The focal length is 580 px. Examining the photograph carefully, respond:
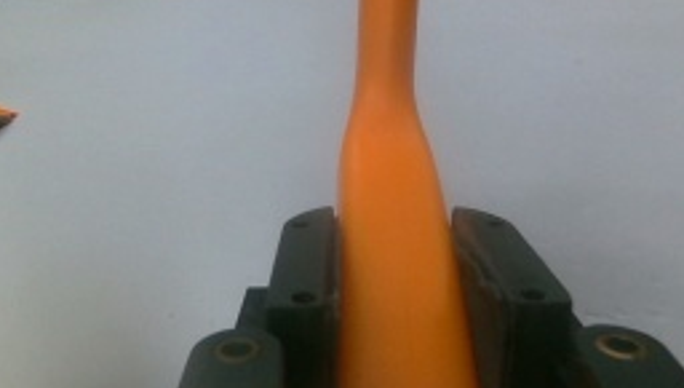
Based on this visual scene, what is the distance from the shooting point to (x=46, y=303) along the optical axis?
0.691 ft

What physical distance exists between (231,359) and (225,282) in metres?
0.135

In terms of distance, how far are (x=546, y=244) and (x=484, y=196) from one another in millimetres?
30

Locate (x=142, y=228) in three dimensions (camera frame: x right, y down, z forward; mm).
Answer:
(-80, 14, 232)

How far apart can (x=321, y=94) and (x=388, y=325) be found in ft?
0.672

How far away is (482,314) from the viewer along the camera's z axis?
0.084 metres

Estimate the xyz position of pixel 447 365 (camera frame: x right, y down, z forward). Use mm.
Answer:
(16, 25, 84)

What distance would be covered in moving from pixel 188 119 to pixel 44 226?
3.31 inches

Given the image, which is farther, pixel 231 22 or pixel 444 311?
pixel 231 22

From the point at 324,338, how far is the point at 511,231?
4.0 centimetres

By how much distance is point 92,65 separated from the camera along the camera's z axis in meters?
0.360

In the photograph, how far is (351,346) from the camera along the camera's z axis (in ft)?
0.287

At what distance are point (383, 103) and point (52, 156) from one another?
0.671ft

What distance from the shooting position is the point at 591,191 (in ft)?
0.659

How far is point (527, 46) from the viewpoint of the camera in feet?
0.913

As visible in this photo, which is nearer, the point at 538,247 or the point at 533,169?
the point at 538,247

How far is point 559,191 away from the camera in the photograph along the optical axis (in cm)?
20.4

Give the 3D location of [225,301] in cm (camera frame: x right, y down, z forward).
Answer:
(-3.9, 3.6, 19.4)

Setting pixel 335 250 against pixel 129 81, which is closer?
pixel 335 250

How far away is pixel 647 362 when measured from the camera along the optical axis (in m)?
0.066

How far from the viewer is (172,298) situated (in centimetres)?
20.0

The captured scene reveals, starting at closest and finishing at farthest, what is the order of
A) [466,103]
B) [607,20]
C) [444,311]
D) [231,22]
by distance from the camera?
[444,311] < [466,103] < [607,20] < [231,22]

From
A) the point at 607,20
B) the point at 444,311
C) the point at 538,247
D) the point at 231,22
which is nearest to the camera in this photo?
the point at 444,311
